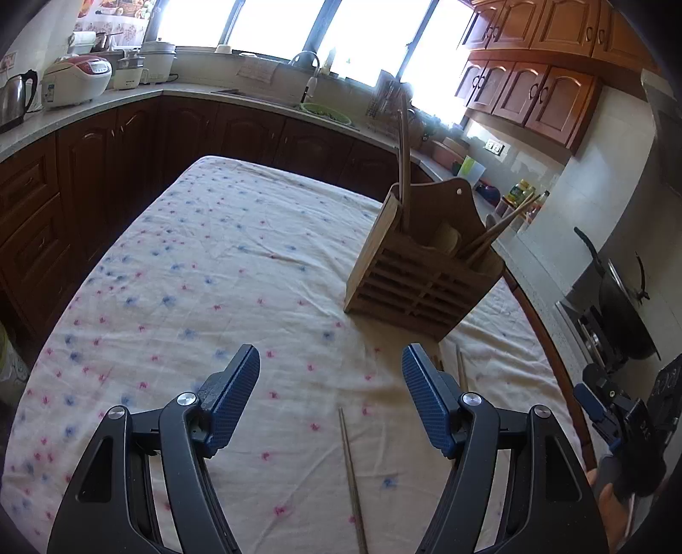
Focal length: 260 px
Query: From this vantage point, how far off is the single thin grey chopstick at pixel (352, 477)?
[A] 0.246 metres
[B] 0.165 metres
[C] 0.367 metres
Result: [B]
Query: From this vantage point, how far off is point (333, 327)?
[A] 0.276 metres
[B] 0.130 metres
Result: [A]
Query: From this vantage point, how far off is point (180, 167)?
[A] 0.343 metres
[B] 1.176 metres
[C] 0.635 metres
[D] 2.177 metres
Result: [B]
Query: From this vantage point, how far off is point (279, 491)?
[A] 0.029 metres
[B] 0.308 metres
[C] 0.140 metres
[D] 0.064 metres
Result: [C]
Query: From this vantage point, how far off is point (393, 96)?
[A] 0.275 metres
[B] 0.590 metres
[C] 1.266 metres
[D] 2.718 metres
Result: [C]
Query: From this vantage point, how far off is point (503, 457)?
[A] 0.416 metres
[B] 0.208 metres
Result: [B]
